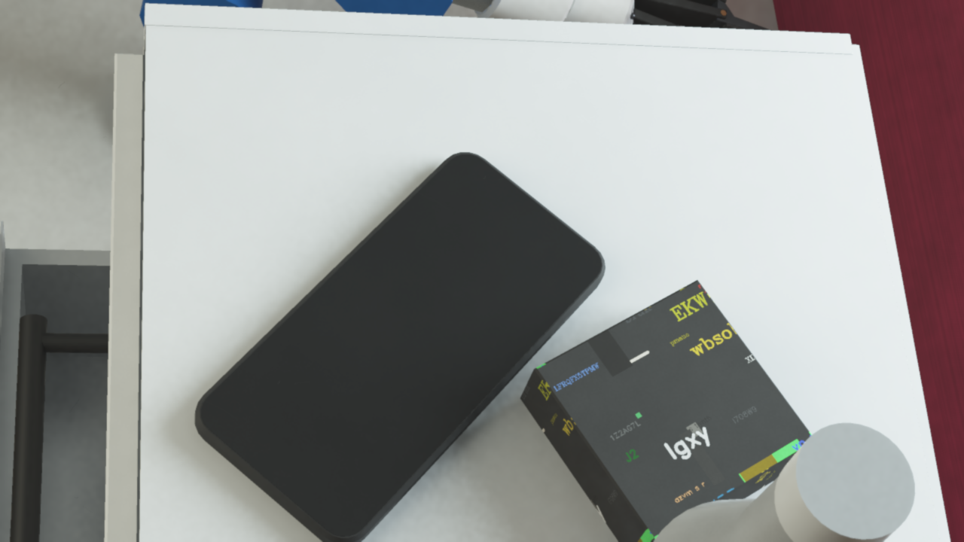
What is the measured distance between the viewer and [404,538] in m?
0.689

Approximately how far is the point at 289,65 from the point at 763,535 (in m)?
0.348

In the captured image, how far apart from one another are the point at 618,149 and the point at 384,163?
95 mm

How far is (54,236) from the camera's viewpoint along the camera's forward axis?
151.3 centimetres

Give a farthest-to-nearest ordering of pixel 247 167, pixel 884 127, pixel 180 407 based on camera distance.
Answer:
pixel 884 127
pixel 247 167
pixel 180 407

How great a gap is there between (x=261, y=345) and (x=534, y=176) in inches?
5.29

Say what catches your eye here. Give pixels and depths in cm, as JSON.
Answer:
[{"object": "phone", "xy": [399, 348], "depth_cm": 71.3}]

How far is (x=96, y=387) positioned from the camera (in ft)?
3.262

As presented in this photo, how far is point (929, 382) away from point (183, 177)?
0.813 m

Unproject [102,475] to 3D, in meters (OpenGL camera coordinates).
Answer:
(-0.189, -0.102, -0.974)

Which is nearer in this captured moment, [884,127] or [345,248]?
[345,248]

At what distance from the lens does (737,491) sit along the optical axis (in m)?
0.693

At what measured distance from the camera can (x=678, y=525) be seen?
0.550m

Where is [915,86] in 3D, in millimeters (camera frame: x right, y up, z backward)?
(319, 136, -1439)

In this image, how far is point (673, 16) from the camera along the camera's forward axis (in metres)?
1.407

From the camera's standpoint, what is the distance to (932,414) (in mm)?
1410

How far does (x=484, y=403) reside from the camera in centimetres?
71.0

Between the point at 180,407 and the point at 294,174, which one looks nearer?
the point at 180,407
